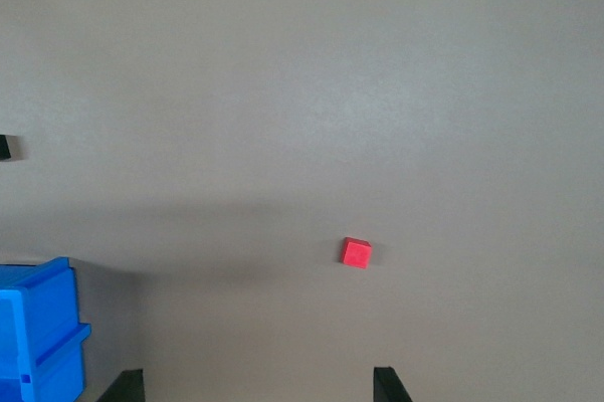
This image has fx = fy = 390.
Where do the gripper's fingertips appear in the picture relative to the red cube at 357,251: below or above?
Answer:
Below
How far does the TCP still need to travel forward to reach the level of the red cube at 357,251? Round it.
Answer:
About 41 cm
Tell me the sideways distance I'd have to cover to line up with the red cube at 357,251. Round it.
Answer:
12 cm to the right
